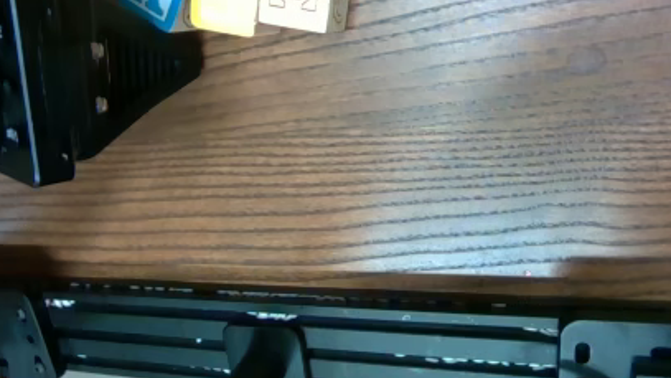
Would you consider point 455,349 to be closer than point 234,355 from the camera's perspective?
Yes

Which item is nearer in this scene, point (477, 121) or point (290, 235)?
point (477, 121)

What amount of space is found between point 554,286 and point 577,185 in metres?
0.052

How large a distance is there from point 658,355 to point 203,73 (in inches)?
9.85

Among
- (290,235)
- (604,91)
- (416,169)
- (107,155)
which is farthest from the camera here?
(107,155)

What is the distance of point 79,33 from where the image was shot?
0.182 meters

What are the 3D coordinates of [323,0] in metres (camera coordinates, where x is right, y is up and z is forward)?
(-0.004, 0.074, 0.216)

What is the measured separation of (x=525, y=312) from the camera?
0.234 metres

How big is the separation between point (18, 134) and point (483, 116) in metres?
0.180

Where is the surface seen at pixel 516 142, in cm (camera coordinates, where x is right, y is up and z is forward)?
(8.1, 2.1, 23.8)

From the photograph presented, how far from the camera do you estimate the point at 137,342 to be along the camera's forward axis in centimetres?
32.6

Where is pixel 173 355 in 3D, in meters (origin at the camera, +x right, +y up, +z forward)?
(-0.097, -0.100, 0.318)

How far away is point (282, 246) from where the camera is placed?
293 mm

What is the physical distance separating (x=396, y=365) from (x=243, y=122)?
0.148m

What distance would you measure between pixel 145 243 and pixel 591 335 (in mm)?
247

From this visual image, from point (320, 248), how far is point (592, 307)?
13.5cm

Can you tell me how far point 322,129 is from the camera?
0.264 meters

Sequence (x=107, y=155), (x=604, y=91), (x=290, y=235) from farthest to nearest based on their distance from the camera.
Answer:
(x=107, y=155), (x=290, y=235), (x=604, y=91)

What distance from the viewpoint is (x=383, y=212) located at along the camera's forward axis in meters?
0.268

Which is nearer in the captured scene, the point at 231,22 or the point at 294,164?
the point at 231,22

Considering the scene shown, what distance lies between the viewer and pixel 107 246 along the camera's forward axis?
33.2cm

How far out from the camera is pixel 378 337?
270 mm

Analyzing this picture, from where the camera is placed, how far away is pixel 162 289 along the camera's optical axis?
32.0 cm
